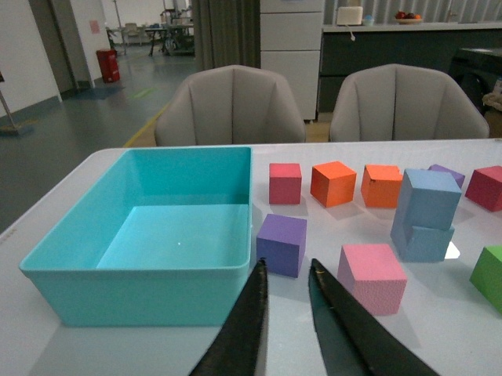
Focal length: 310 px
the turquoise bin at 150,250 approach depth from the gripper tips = 311 mm
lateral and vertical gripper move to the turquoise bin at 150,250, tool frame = Left: 168 mm, down: 261 mm
